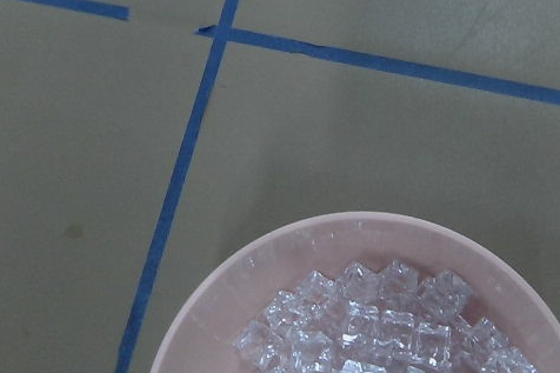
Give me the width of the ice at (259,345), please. 0.022 m.
